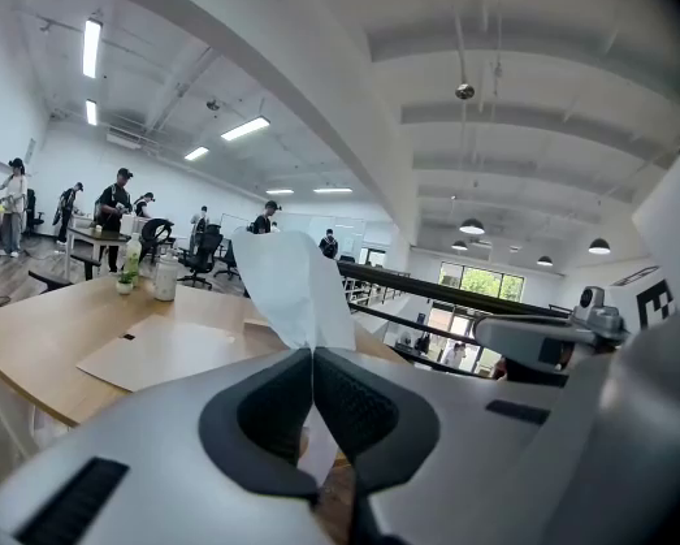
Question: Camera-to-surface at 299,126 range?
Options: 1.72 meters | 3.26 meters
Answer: 3.26 meters

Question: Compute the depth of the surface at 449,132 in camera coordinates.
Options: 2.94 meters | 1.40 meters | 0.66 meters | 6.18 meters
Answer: 2.94 meters

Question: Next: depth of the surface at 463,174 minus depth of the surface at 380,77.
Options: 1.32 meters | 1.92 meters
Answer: 1.92 meters

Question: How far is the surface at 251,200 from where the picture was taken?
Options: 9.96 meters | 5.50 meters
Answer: 5.50 meters

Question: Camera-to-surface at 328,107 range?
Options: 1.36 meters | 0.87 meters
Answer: 1.36 meters

